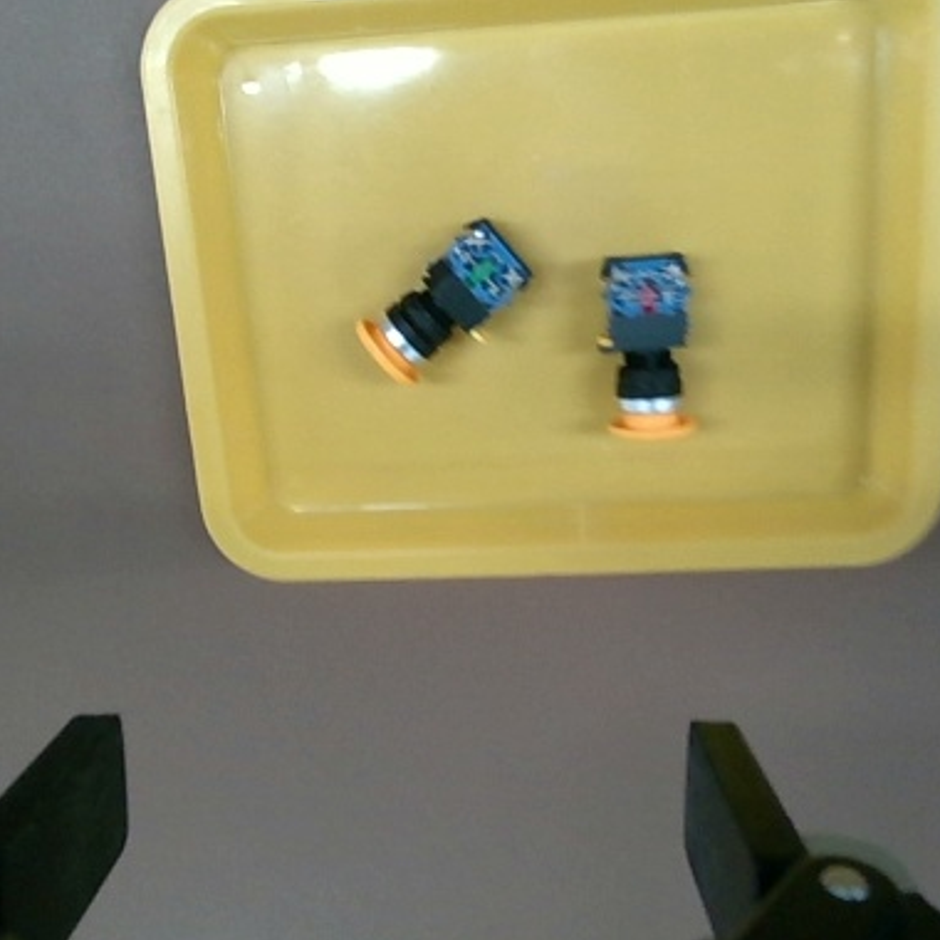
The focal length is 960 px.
What's the left-right and up-down distance between where the gripper is pointing and the yellow tray at column 738, row 100? (Unit: mm) 124 millimetres to the right and 156 millimetres up
find the forward offset of the yellow tray at column 738, row 100 from the fingertips along the approach axis
(Unit: mm) ~261 millimetres
